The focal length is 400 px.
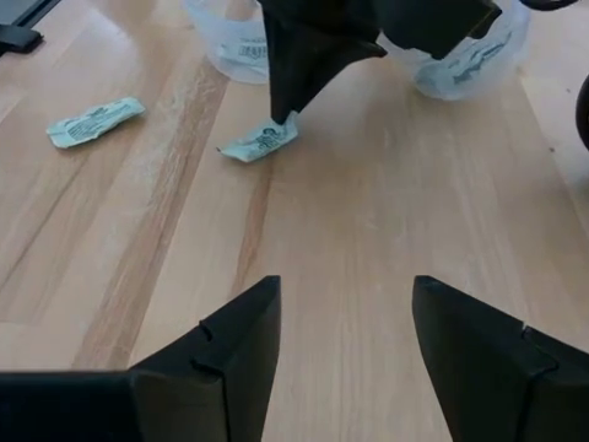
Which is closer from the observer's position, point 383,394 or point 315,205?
point 383,394

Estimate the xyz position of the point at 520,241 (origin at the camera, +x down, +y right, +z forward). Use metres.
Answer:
(0.011, 0.128, 0.219)

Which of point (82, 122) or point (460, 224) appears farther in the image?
point (82, 122)

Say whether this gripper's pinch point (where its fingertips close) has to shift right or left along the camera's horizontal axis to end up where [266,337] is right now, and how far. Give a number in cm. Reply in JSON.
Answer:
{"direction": "left", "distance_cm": 2.0}

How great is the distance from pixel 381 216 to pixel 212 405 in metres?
0.186

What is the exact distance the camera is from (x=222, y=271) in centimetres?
20.3

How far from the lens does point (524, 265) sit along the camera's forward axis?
0.684 ft

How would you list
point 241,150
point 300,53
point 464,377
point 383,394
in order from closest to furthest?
1. point 464,377
2. point 383,394
3. point 300,53
4. point 241,150

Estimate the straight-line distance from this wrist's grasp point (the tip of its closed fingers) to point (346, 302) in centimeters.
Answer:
8.9

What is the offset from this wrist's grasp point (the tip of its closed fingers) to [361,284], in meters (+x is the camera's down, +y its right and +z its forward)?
(0.013, 0.020, 0.092)

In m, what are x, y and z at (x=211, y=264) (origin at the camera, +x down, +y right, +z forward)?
(0.022, -0.042, 0.206)

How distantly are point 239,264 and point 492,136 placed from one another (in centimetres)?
19.8

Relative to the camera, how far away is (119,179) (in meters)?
0.240

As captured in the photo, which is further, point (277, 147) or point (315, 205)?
point (277, 147)

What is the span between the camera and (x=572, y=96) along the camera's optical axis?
30.7 cm

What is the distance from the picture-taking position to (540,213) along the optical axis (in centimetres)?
23.2

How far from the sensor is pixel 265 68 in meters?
0.291

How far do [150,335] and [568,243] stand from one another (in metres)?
0.228

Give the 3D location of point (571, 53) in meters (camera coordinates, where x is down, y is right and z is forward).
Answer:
(-0.152, 0.250, 0.348)

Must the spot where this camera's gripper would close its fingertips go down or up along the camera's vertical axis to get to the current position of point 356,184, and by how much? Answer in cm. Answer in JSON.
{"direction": "up", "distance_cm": 4.1}

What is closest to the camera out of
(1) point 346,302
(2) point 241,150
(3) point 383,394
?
(3) point 383,394

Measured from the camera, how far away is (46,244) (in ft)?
0.692

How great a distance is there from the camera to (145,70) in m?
0.312

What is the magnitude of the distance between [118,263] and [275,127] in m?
0.129

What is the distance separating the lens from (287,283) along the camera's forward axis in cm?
20.0

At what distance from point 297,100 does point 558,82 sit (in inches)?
9.04

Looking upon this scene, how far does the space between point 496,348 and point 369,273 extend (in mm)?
139
